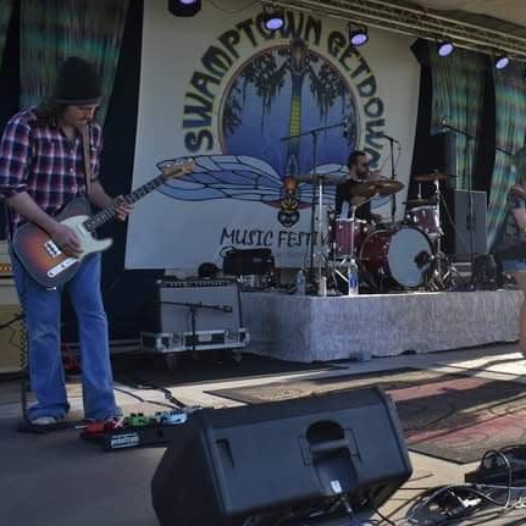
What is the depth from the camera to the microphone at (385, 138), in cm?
860.9
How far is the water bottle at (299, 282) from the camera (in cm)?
597.7
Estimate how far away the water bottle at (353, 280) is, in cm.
608.2
